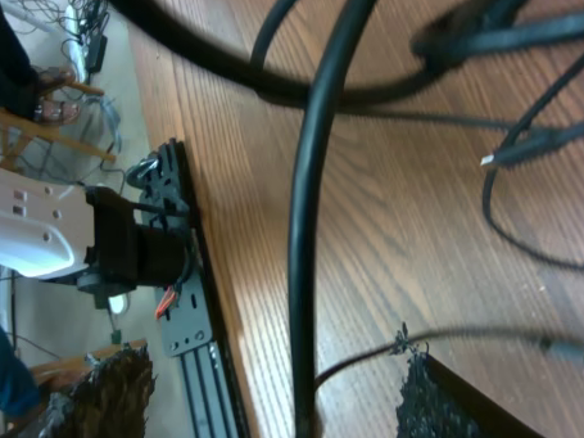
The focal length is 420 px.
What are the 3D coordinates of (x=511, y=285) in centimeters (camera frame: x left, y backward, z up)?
(-16.1, -30.7, -4.9)

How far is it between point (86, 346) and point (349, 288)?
6.464 feet

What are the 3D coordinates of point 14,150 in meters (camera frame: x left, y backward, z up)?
(1.434, -2.101, 0.352)

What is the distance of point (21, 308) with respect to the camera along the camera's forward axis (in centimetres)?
234.9

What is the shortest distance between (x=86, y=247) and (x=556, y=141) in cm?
36.1

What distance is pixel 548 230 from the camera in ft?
0.99

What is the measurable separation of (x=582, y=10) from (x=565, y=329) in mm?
235

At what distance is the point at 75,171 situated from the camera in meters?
2.33

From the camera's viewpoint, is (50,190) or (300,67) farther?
(300,67)

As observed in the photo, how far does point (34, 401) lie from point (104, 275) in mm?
1140

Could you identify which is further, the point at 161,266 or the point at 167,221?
the point at 167,221

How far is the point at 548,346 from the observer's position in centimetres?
28.8

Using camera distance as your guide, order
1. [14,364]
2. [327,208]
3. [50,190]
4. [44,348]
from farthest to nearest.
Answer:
[44,348], [14,364], [327,208], [50,190]

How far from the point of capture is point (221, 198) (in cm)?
47.4

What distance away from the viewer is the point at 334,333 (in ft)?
1.22

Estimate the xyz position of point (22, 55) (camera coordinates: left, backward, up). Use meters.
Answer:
(1.242, -1.871, 0.751)

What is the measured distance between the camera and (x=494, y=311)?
1.015ft

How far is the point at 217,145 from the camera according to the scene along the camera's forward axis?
19.43 inches

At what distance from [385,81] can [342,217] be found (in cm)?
13.4

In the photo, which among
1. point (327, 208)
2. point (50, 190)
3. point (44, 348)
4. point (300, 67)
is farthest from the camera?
point (44, 348)

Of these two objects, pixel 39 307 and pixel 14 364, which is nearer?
pixel 14 364

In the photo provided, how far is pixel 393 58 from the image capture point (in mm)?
393

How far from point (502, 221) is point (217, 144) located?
12.47 inches
